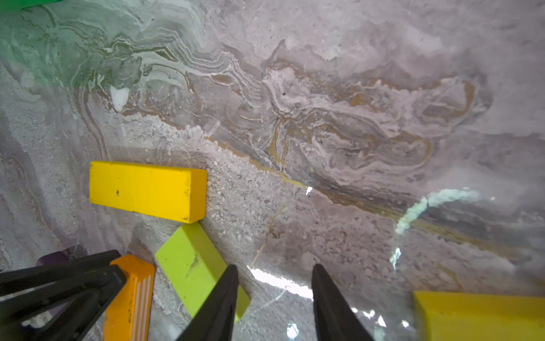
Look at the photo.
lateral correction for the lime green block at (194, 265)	left
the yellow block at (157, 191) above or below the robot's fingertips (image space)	above
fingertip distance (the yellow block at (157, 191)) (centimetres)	8.5
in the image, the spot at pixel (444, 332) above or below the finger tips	below
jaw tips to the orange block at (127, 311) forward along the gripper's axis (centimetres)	1.5
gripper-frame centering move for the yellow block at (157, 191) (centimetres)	7.3 to the left, 2.2 up
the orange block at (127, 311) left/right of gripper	left
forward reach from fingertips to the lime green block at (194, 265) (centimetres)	1.4
